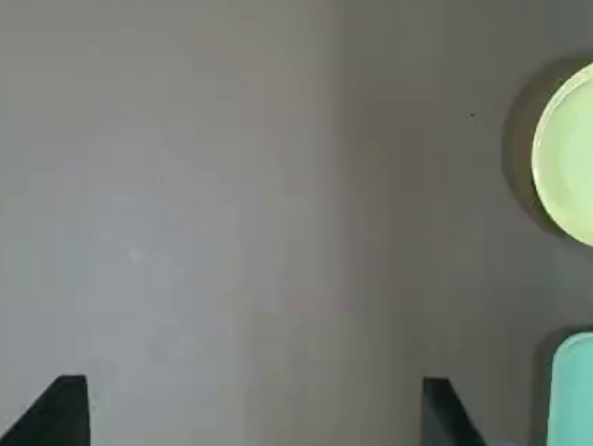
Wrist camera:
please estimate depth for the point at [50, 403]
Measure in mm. 123 mm.
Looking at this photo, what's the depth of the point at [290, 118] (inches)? 21.0 in.
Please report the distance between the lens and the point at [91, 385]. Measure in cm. 56.7 cm.
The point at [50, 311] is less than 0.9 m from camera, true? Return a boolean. True
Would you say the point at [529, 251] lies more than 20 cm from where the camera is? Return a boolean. True
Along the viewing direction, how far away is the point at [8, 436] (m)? 0.111 m.
